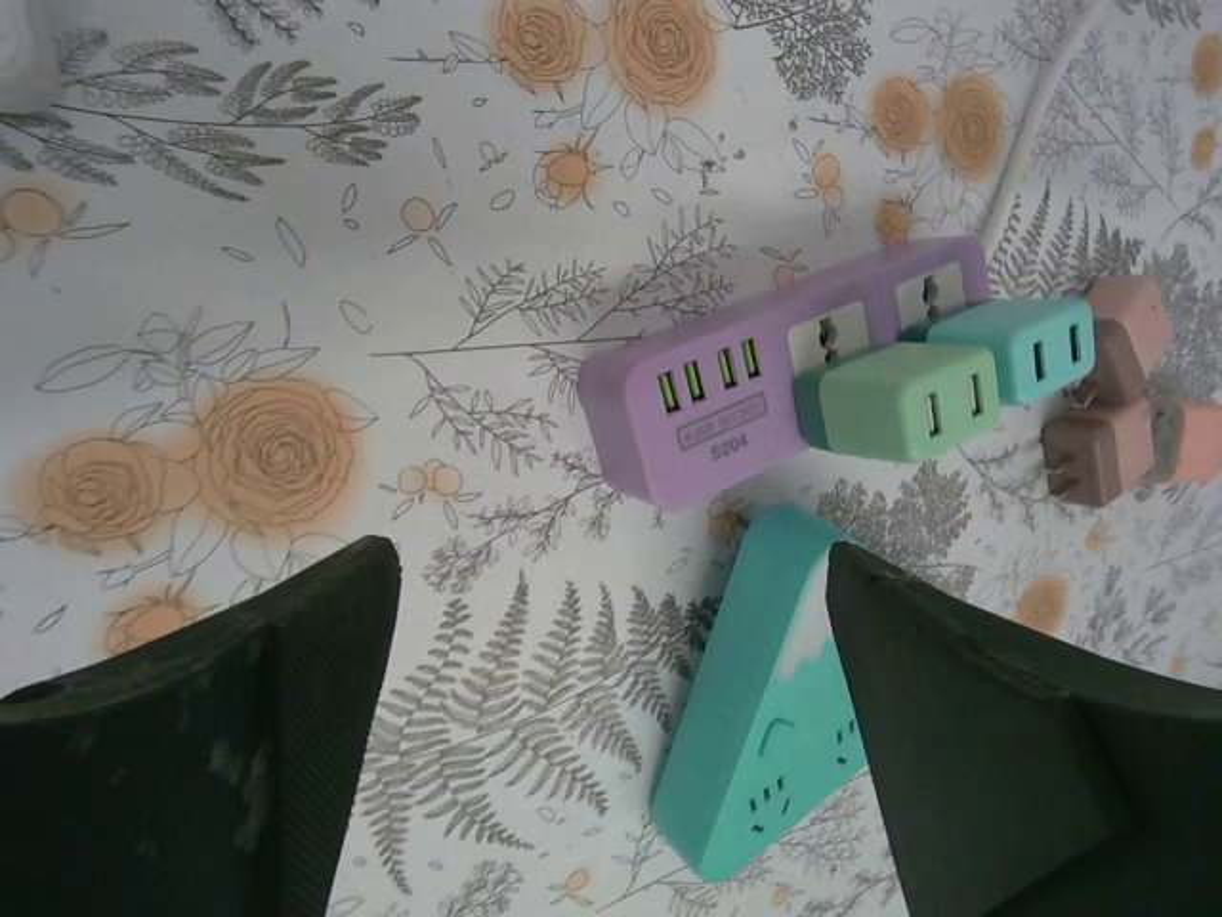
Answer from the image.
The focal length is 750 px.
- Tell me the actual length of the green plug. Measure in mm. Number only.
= 59
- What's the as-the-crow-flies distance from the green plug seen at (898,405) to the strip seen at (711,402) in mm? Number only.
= 54
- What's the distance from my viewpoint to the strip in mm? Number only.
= 230
